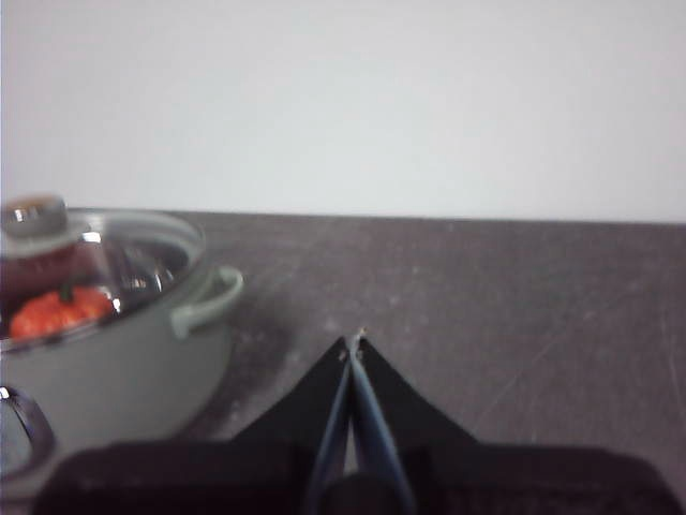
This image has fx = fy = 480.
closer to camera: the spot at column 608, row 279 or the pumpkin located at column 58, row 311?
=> The closer one is the pumpkin located at column 58, row 311.
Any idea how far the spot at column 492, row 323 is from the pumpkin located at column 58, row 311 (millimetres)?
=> They're about 408 millimetres apart.
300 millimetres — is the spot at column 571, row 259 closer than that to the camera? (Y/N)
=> N
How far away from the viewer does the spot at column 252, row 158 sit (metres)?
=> Looks like 0.842 metres.
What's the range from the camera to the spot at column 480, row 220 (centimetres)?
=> The camera is 78.2 centimetres from the spot at column 480, row 220.
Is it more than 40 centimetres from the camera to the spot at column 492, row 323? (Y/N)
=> Y
